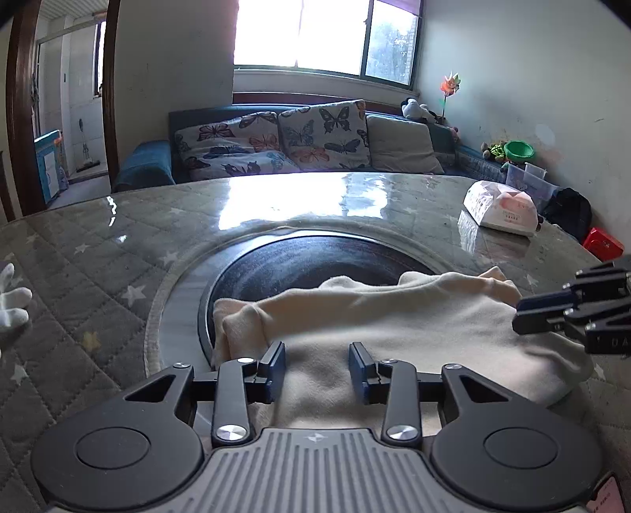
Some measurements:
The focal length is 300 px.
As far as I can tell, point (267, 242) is 31.1 cm from the camera.
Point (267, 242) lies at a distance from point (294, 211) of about 8.7 cm.
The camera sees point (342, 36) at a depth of 213.1 cm.
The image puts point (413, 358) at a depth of 17.5 cm.
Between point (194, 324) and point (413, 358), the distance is 15.8 cm.
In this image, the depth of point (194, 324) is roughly 20.7 cm.
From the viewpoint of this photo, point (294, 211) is 37.9 cm away.
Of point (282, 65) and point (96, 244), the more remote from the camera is point (282, 65).
